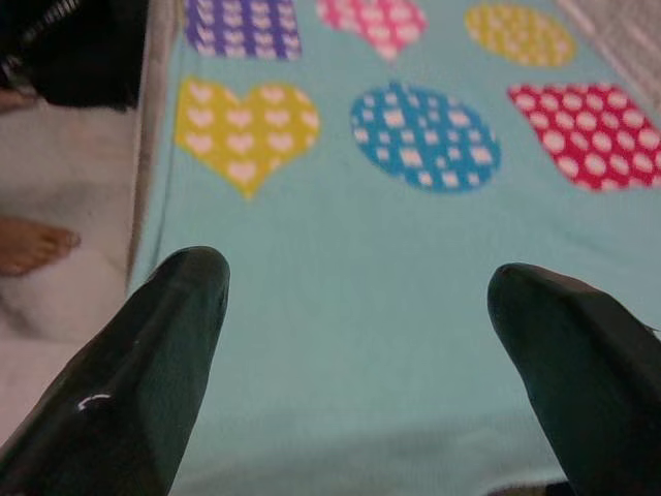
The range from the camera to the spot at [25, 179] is 77 centimetres.
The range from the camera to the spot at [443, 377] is 24 centimetres.
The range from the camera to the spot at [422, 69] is 42 centimetres.
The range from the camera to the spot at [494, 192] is 33 centimetres.
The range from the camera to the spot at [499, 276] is 10 centimetres.
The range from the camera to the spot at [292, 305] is 25 centimetres.
